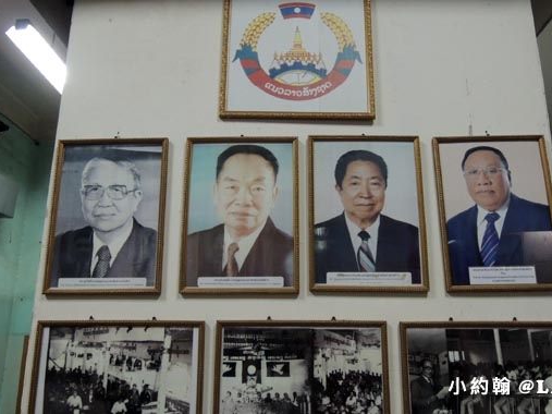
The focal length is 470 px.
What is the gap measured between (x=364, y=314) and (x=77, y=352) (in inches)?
38.5

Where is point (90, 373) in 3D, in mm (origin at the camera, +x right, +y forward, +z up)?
(-614, 1588, -551)

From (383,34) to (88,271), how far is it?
1.45 metres

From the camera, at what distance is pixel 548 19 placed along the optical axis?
8.46 ft

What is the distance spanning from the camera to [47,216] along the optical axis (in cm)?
173

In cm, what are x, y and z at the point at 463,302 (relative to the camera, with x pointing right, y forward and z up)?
(64, 161, -33)

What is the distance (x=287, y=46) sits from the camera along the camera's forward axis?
6.16 ft

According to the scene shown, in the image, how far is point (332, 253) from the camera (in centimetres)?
165

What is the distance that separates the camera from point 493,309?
1601 millimetres

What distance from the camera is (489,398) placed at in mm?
1533

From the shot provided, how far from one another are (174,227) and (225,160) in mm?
306

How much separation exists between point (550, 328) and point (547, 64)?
7.87 feet

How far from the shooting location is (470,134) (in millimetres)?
1766

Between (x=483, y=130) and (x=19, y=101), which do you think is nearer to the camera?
(x=483, y=130)

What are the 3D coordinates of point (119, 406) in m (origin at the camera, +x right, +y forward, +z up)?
(-0.51, 1.56, -0.65)

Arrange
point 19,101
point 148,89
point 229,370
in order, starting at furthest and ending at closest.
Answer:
point 19,101 > point 148,89 > point 229,370

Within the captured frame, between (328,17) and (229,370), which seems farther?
(328,17)

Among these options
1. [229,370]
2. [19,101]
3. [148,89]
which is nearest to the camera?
[229,370]

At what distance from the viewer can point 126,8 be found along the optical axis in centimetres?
198

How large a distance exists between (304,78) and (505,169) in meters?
0.82

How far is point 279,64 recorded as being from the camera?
1856mm

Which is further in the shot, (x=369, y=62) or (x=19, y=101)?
(x=19, y=101)

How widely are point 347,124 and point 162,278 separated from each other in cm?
88
